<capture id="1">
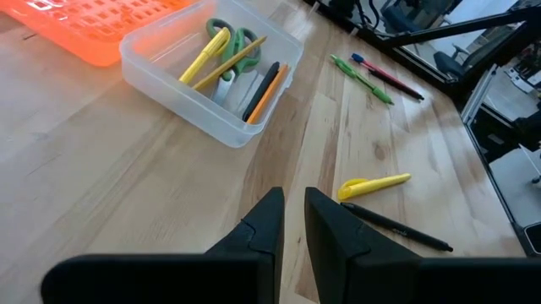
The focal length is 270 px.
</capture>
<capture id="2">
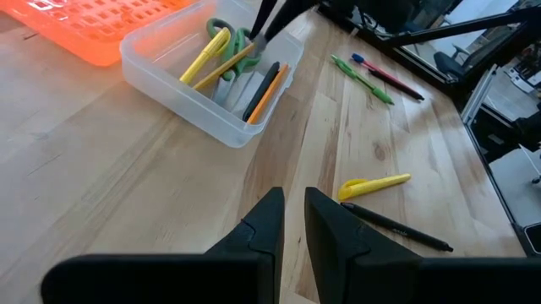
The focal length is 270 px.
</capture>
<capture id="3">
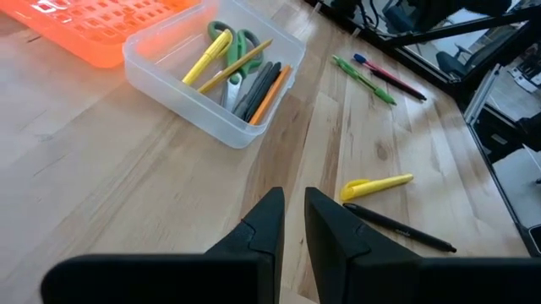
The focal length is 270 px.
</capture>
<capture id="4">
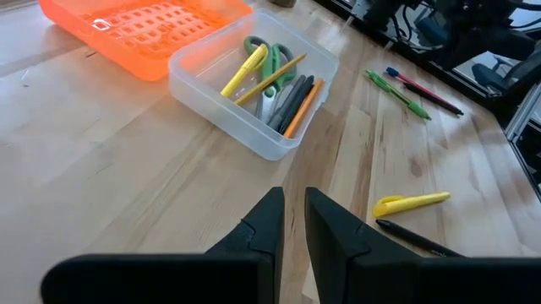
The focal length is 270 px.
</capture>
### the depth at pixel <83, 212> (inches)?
6.5

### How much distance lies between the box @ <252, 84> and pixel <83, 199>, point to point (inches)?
8.0

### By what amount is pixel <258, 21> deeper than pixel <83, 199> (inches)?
7.9

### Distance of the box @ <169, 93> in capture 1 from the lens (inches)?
8.8

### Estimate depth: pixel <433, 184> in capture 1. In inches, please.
15.0

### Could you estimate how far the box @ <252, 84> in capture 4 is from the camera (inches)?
12.3

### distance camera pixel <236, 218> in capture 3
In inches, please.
8.2

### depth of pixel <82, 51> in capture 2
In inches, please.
8.7

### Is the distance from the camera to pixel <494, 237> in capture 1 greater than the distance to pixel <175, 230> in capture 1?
yep

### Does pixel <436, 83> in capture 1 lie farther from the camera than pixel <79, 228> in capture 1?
yep

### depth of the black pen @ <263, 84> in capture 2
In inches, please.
12.4

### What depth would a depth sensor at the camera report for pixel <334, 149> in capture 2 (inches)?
12.8

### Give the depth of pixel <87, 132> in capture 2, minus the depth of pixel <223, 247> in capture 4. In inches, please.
5.3

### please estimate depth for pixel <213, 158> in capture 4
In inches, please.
9.2

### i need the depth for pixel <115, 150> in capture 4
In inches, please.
7.9

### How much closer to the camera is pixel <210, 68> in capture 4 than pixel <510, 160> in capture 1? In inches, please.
17.1

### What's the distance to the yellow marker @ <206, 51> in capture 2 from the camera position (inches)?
11.4

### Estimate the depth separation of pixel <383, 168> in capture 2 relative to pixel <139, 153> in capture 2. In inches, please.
5.6

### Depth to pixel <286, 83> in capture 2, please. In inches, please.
13.0

